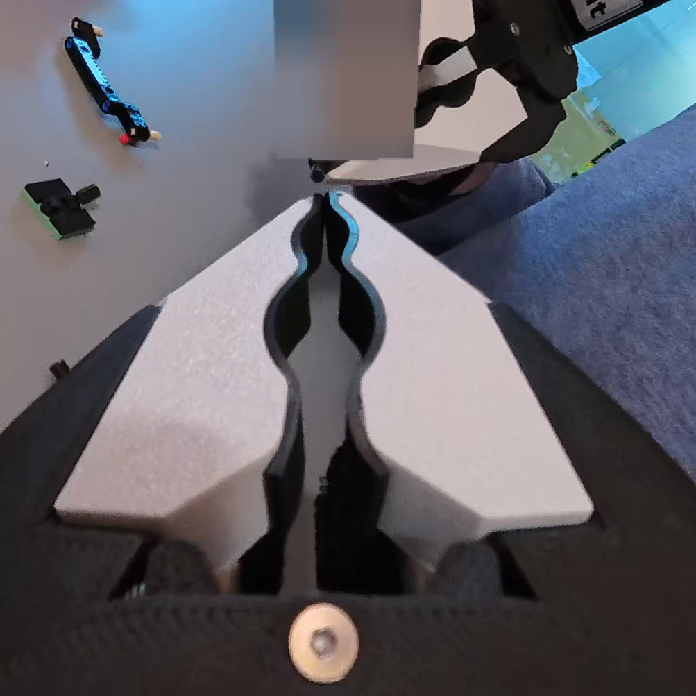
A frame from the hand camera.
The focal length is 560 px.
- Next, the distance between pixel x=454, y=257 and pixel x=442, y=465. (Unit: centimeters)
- 28.8 cm
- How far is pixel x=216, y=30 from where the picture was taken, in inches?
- 16.1 in
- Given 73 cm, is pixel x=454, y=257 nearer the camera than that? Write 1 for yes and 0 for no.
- 1
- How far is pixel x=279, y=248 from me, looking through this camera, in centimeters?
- 10.8 cm
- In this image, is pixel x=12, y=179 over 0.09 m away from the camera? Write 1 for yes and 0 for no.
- 1
